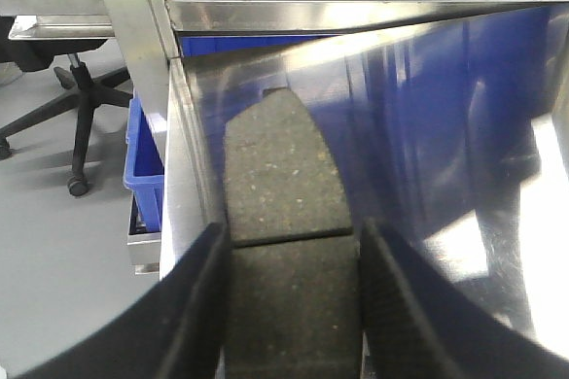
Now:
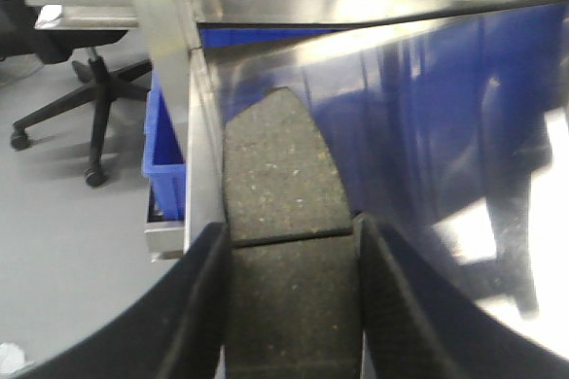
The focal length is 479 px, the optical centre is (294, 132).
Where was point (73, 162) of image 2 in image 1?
[56, 171]
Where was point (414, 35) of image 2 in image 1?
[399, 41]
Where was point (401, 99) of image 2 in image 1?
[386, 107]
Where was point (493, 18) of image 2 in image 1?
[478, 23]
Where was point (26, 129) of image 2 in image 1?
[8, 138]
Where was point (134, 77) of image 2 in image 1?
[117, 83]
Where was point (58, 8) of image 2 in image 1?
[32, 18]
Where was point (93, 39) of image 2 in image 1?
[74, 46]
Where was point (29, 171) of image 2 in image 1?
[10, 181]
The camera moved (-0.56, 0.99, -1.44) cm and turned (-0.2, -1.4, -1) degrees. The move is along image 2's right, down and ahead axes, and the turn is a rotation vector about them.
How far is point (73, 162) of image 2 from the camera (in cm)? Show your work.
Match in image 1: (56, 171)
Lens distortion: small
With the camera's turn undone = (56, 171) rotated by (0.2, 1.4, 1) degrees = (70, 165)
Parallax in x = 70 - 73 = -3 px, too small to triangulate
Depth ~ 155.6 cm
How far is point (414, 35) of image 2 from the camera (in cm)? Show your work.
Match in image 1: (399, 41)
Lens distortion: small
With the camera's turn undone = (399, 41) rotated by (0.2, 1.4, 1) degrees = (413, 41)
Parallax in y = 41 - 35 = 6 px, too small to triangulate
Depth ~ 60.2 cm
